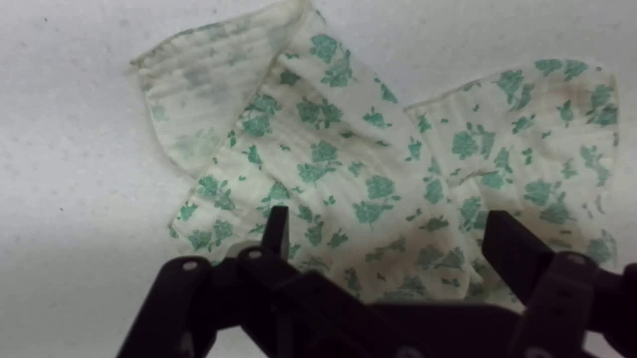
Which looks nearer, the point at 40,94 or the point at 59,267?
the point at 40,94

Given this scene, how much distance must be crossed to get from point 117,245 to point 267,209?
105 millimetres

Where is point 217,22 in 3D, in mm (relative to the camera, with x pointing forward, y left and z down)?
(188, 53, -82)

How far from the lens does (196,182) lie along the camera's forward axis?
0.688ft

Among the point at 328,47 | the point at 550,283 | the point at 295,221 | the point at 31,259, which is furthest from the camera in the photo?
the point at 31,259

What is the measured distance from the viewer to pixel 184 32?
0.618 feet

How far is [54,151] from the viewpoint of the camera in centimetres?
21.3

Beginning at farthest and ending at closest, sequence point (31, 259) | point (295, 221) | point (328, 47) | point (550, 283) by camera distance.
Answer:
point (31, 259) → point (295, 221) → point (328, 47) → point (550, 283)

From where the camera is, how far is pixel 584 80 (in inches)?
7.61

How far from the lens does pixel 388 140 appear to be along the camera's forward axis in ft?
0.569

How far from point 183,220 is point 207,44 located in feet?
0.336

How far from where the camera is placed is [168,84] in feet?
0.642

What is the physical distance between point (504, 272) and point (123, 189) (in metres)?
0.209

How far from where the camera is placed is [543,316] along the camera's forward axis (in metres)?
0.082

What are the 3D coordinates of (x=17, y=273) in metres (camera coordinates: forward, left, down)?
(0.243, 0.202, 0.062)

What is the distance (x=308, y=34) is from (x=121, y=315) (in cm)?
22.8

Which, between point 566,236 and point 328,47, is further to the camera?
point 566,236

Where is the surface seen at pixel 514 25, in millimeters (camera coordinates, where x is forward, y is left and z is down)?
(187, -100, -80)

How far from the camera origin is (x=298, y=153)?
0.652ft

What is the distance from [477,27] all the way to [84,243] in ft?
0.871

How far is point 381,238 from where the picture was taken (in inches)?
7.45

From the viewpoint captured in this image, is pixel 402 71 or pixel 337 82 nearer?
pixel 337 82

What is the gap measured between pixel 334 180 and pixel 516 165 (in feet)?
0.347
